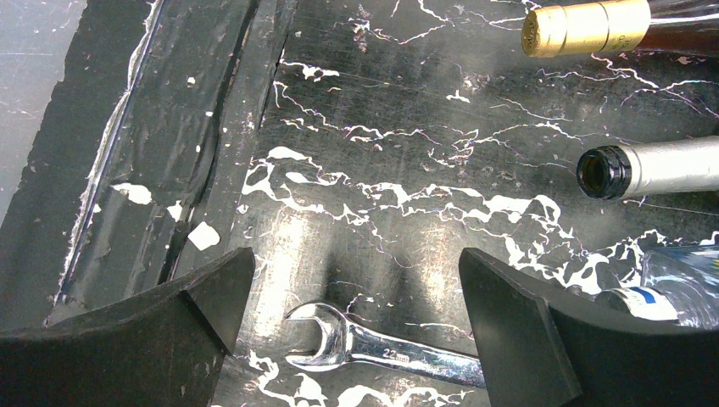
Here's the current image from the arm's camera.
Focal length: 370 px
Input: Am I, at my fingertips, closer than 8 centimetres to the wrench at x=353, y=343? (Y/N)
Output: N.
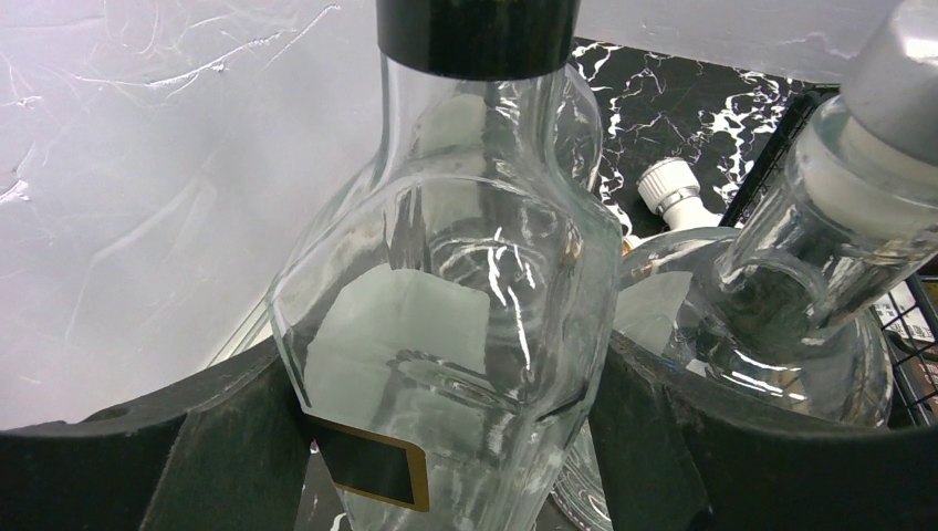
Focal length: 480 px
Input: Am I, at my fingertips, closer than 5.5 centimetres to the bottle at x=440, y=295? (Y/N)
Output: N.
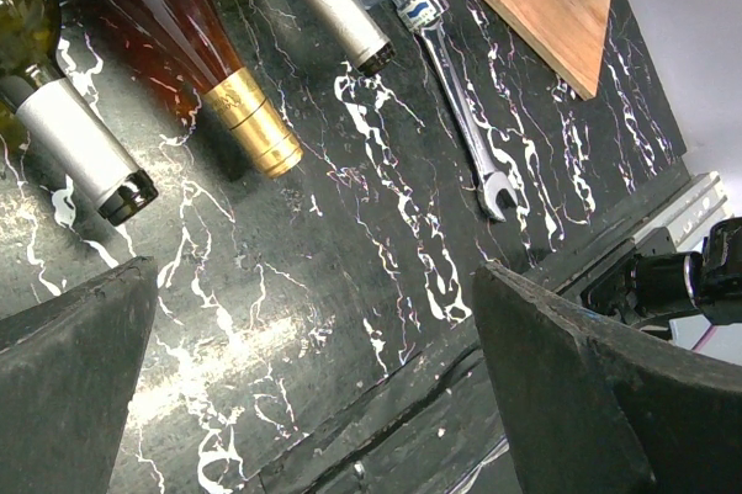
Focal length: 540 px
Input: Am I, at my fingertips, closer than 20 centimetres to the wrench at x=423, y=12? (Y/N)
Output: N.
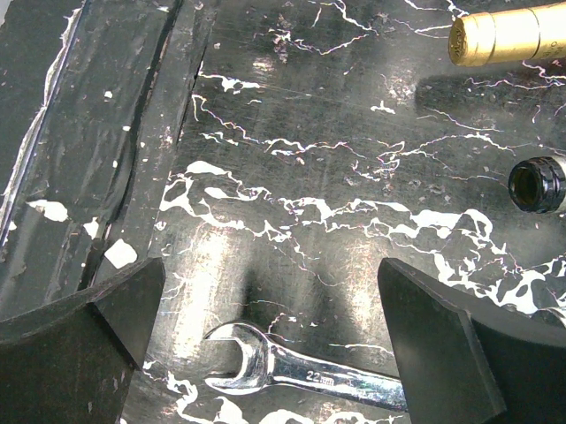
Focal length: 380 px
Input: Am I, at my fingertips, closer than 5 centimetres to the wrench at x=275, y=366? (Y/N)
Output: N.
